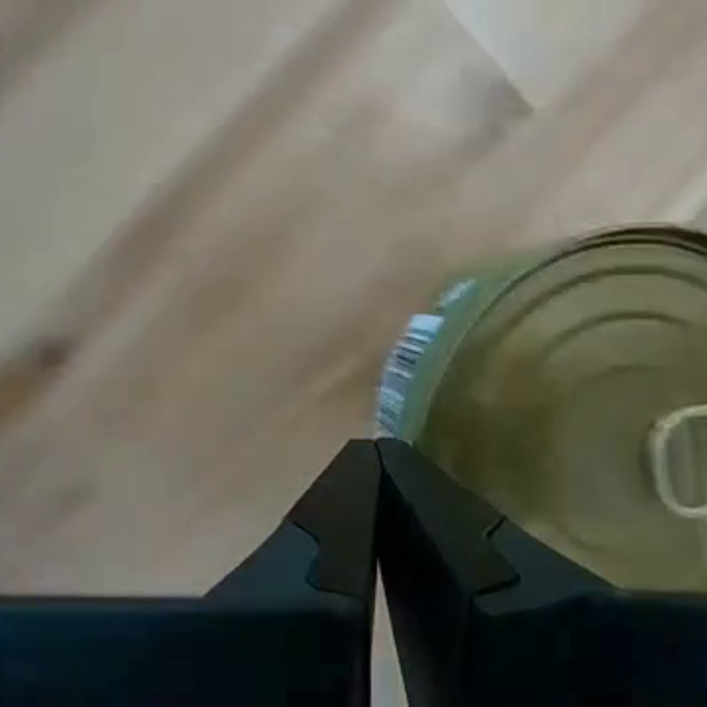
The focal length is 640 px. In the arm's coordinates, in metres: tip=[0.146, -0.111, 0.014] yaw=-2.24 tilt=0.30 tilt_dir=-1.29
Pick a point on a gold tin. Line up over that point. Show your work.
Gold tin: pixel (613, 415)
Going straight down, the gripper lands at: (346, 435)
Error right in the picture ≈ 0.038 m
Error up in the picture ≈ 0.010 m
Picture right, in the arm's axes = (cos(yaw), sin(yaw)) = (cos(-2.24), sin(-2.24)) = (-0.620, -0.784)
Picture up, in the arm's axes = (-sin(yaw), cos(yaw)) = (0.784, -0.620)
Move = error right * picture right + error up * picture up = 0.038 * (-0.620, -0.784) + 0.010 * (0.784, -0.620) = (-0.016, -0.036) m
Target = tip + move = (0.146, -0.111) + (-0.016, -0.036) = (0.130, -0.147) m
Distance to move = sqrt((-0.016)^2 + (-0.036)^2) = 0.039 m
Lined up already (within 0.02 m)? 0.039 >= 0.02, so no
